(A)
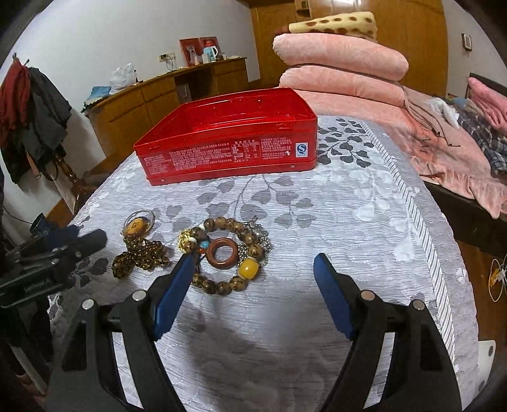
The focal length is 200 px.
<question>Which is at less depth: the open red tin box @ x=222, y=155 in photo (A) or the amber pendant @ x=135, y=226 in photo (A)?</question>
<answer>The amber pendant.</answer>
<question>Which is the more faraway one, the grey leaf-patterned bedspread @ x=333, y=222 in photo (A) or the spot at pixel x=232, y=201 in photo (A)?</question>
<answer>It's the spot at pixel x=232, y=201 in photo (A).</answer>
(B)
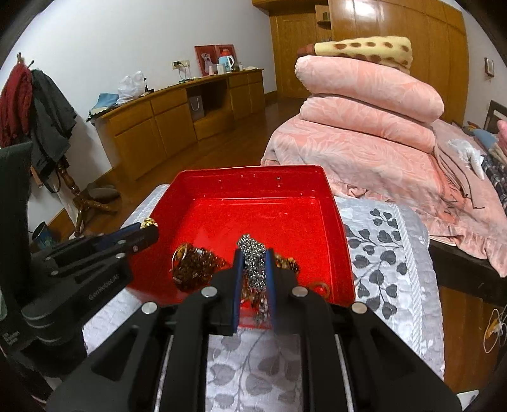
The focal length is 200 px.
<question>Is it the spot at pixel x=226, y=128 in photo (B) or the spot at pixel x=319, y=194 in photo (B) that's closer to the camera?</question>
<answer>I'd say the spot at pixel x=319, y=194 in photo (B).</answer>
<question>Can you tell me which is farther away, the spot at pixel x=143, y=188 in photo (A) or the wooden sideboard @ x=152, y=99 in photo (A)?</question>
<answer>The wooden sideboard @ x=152, y=99 in photo (A) is more distant.</answer>
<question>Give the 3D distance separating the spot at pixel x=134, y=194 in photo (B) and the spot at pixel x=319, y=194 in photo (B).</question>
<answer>My estimate is 145.2 cm.</answer>
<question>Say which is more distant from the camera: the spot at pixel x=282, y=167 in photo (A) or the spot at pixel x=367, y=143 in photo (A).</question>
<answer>The spot at pixel x=367, y=143 in photo (A) is farther.</answer>
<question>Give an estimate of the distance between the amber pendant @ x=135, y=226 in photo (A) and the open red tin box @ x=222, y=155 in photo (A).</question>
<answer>approx 13.3 cm</answer>
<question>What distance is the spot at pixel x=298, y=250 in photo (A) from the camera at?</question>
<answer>16.0 cm or so.</answer>
